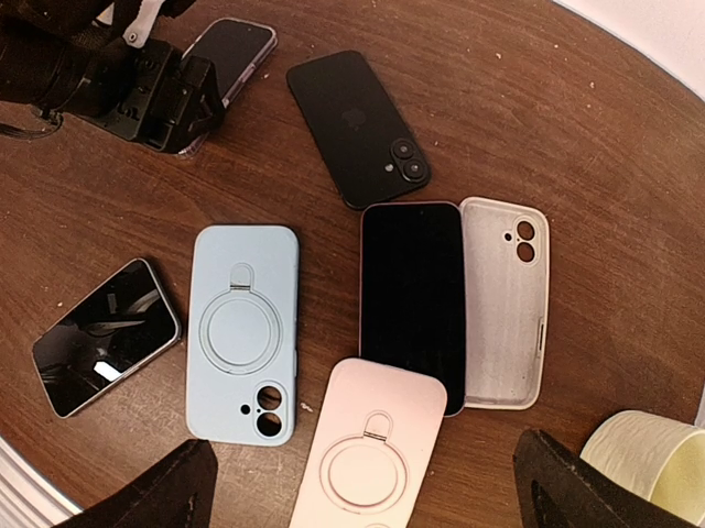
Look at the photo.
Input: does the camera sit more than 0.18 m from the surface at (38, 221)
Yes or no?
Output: yes
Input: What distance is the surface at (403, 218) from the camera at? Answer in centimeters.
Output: 25.8 cm
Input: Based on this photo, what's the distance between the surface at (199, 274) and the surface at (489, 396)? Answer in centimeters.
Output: 22.0 cm
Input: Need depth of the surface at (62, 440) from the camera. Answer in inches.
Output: 8.6 in
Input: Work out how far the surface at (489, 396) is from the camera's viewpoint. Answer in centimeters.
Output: 24.1 cm
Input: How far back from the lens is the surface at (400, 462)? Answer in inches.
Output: 8.3 in
